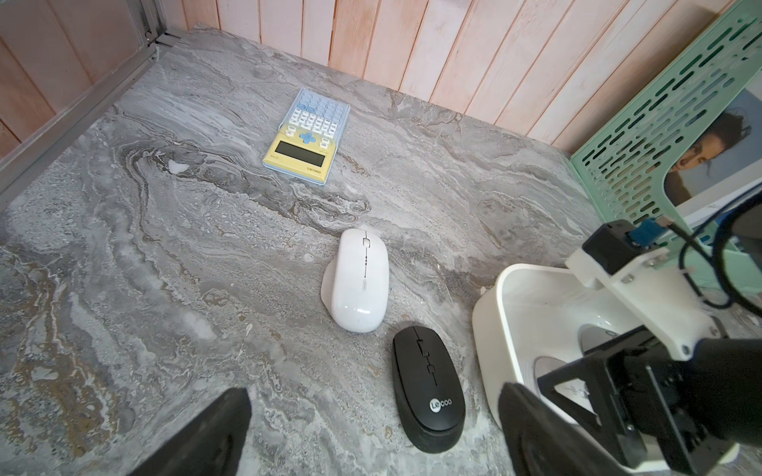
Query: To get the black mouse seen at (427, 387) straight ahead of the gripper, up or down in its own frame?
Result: down
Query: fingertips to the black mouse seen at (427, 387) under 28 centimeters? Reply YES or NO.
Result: YES
